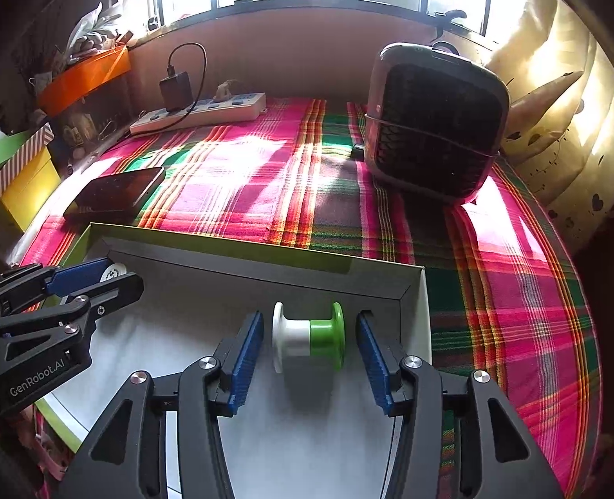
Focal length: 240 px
Input: Depth estimate for the spot at x=195, y=317, please. Give it in inches.
Output: 5.1in.
Input: Depth estimate for the small dark heater at x=434, y=123, please. Give it in inches.
Output: 5.7in.
Input: Depth estimate for the spot at x=474, y=247, please. Give it in inches.
Output: 6.6in.
Input: Depth estimate for the spot at x=186, y=315, please. Give it in inches.
Output: 5.2in.
Input: Depth estimate for the spot at x=451, y=223, please. Give it in inches.
Output: 7.3in.
Input: Depth estimate for the spot at x=378, y=226, please. Give it in inches.
Output: 7.0in.
Input: depth from camera for the spot at x=362, y=450
Give it in inches.
Output: 3.4in.
Input: i need the depth for the spot at x=360, y=351
Give it in inches.
Output: 4.3in.
